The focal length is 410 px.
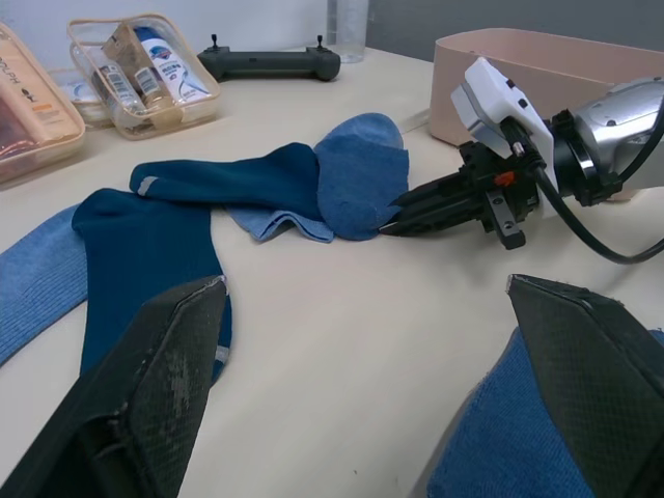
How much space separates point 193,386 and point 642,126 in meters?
0.27

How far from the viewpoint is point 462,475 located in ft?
0.53

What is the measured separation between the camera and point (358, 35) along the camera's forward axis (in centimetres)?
73.0

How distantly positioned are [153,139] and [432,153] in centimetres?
30.0

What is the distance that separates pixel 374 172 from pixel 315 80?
34.7 cm

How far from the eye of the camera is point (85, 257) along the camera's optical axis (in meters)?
0.27

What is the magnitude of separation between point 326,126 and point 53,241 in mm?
313

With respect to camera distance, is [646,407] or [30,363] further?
[30,363]

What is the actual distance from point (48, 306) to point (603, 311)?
270 millimetres

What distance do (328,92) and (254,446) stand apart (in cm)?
51.9

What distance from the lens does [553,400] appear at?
0.08 m

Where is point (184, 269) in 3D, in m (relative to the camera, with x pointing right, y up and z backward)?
(-0.094, -0.014, -0.265)

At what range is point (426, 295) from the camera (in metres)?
0.26

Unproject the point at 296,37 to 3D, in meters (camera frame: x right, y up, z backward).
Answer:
(-0.069, 0.415, -0.815)

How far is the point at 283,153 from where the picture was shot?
1.196 ft

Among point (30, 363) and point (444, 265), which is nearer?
point (30, 363)

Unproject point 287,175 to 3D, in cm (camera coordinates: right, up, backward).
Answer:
(-3.7, 6.1, -35.7)

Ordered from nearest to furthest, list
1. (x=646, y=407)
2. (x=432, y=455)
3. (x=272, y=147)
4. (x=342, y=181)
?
(x=646, y=407) < (x=432, y=455) < (x=342, y=181) < (x=272, y=147)

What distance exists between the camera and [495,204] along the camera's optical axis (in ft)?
0.83

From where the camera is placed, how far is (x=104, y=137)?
442 millimetres

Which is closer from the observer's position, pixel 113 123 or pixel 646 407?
pixel 646 407

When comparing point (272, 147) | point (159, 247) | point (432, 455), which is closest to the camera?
point (432, 455)

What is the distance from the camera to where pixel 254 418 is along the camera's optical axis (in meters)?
0.19
